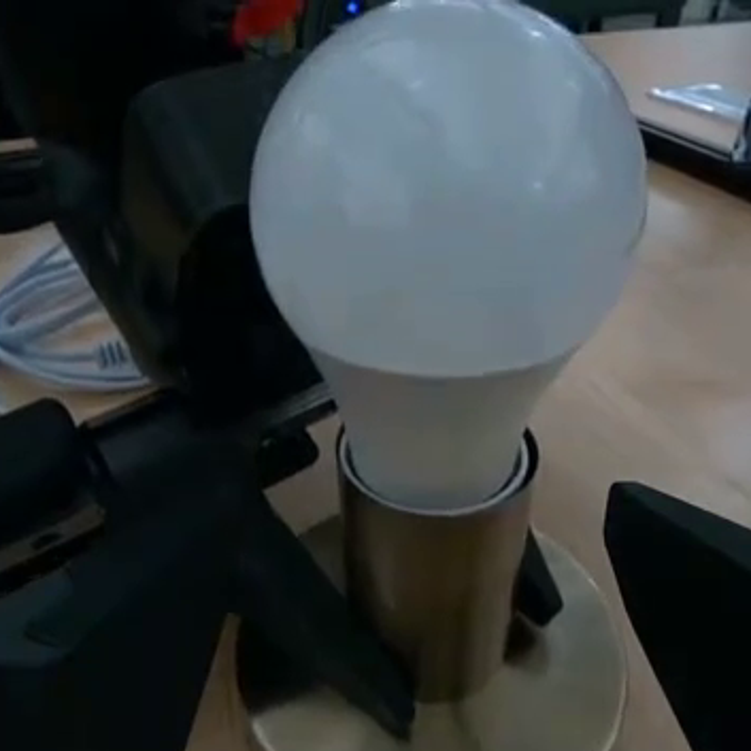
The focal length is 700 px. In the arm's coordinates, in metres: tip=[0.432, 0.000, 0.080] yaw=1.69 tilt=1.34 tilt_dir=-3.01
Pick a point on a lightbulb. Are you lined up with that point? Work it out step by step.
Lightbulb: pixel (447, 235)
Going straight down, the gripper lands: below the picture
Offset right in the picture ≈ 0.004 m
Offset up in the picture ≈ 0.006 m
Picture right, in the arm's axes = (cos(yaw), sin(yaw)) = (cos(1.69), sin(1.69)) = (-0.119, 0.993)
Picture up, in the arm's axes = (-sin(yaw), cos(yaw)) = (-0.993, -0.119)
Move = offset right · picture right + offset up · picture up = 0.004 · (-0.119, 0.993) + 0.006 · (-0.993, -0.119) = (-0.006, 0.003) m
Target = tip + move = (0.432, 0.000) + (-0.006, 0.003) = (0.426, 0.003) m
Distance to move = √((-0.006)² + 0.003²) = 0.007 m
Lined up (within 0.02 m)? 0.007 < 0.02, so yes
